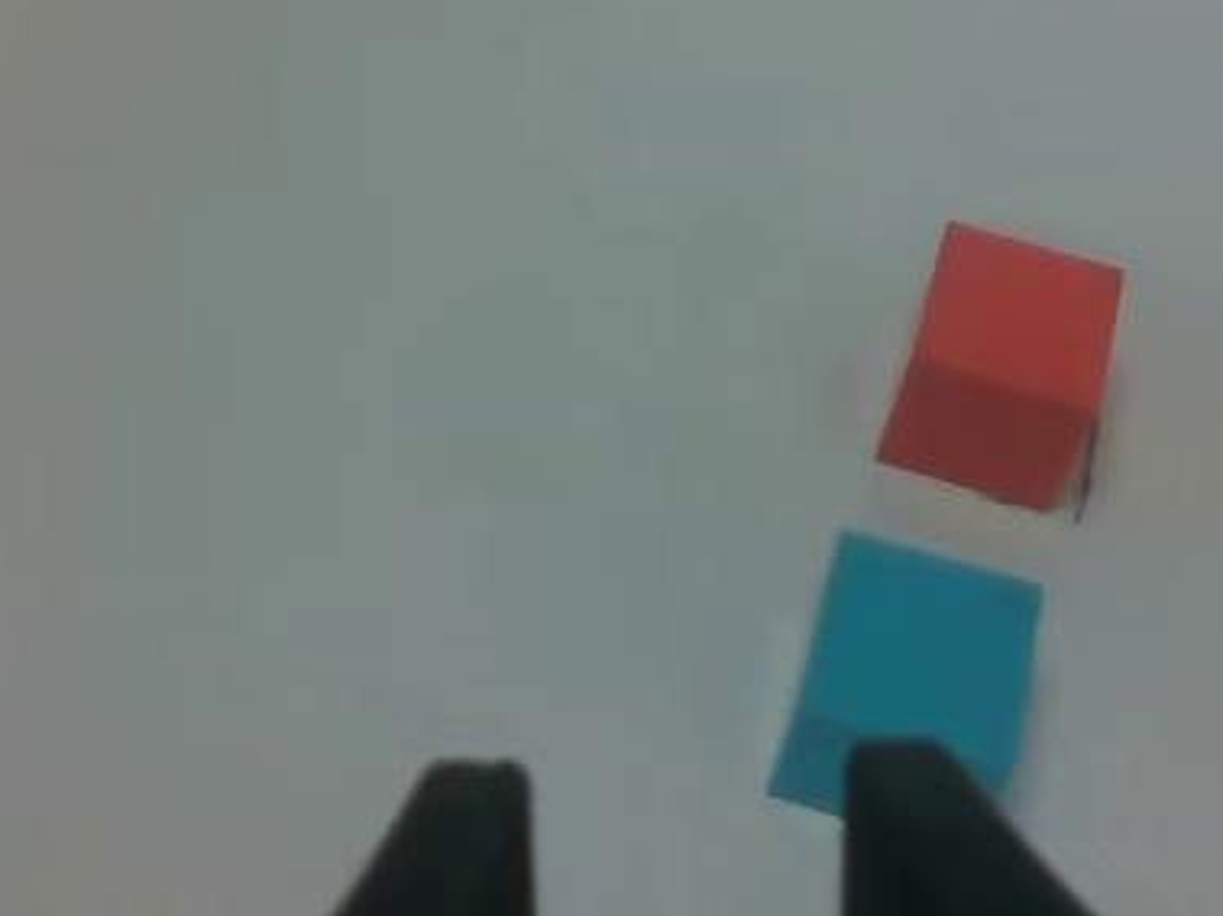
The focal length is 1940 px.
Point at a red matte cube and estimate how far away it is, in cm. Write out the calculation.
Location: (998, 406)
Endpoints: (970, 488), (1044, 250)
Apparent size = √((1044 - 970)² + (488 - 250)²) = 249 px
Actual size ≈ 5.4 cm
Depth = focal length · actual size / apparent size = 1940 · 5.4 / 249 = 42.1 cm
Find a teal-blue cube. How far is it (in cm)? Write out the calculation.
Location: (926, 639)
Endpoints: (809, 664), (1024, 723)
Apparent size = √((1024 - 809)² + (723 - 664)²) = 223 px
Actual size ≈ 4.0 cm
Depth = focal length · actual size / apparent size = 1940 · 4.0 / 223 = 34.8 cm
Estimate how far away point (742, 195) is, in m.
0.48
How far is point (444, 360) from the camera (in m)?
0.44
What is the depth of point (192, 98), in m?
0.49
